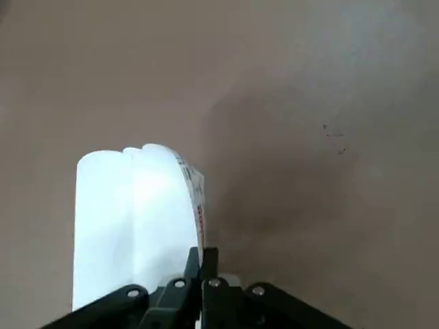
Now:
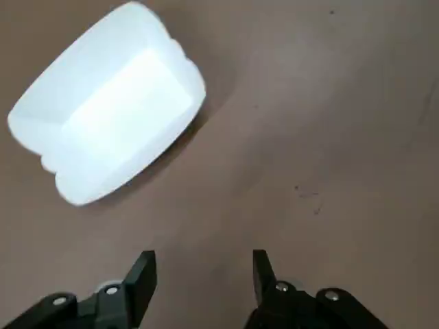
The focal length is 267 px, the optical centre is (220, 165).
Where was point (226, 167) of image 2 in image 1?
[258, 103]
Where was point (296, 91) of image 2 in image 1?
[334, 30]
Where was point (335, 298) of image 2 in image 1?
on the gripper
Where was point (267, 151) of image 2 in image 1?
[298, 89]
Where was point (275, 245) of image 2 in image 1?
[296, 179]
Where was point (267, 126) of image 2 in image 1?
[301, 65]
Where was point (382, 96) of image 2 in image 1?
[430, 35]
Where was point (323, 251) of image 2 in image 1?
[342, 189]
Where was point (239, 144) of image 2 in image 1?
[271, 82]
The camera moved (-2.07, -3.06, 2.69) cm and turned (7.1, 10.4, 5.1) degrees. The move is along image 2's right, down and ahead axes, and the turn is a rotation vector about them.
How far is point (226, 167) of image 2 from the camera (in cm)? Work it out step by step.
In image 1: (258, 103)
Lens distortion: small
Without the rotation = (258, 103) rotated by (-7.1, -10.4, -5.1) degrees = (205, 137)
Disparity in y = 137 - 167 = -30 px
Pixels from centre = 137 - 165 = -28 px
Depth = (focal length * move down - pixels from centre * move ahead) / disparity = (267 * (-3.06) - (-28) * 2.69) / (-30) = (-817.02 - (-75.32)) / (-30) = -741.7 / (-30) = 24.7 cm
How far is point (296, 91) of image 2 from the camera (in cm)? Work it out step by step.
In image 1: (334, 30)
Lens distortion: small
Without the rotation = (334, 30) rotated by (-7.1, -10.4, -5.1) degrees = (266, 69)
Disparity in x = 266 - 296 = -30 px
Pixels from centre = 266 - 220 = 46 px
Depth = (focal length * move right - pixels from centre * move ahead) / disparity = (267 * (-2.07) - 46 * 2.69) / (-30) = (-552.69 - 123.74) / (-30) = -676.43 / (-30) = 22.5 cm
